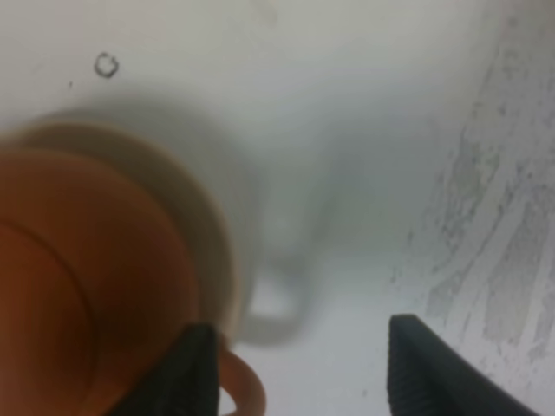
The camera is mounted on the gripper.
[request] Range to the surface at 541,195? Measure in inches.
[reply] About 6.7 in.
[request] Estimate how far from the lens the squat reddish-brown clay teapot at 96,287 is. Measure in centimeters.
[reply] The depth is 12.3 cm.
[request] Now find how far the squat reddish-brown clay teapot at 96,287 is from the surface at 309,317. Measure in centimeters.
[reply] About 7.6 cm, straight-line.
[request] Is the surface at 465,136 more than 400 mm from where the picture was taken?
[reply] no
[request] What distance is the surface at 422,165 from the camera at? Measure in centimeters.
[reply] Looks like 17.1 cm.
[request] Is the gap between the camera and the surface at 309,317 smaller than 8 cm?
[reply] no
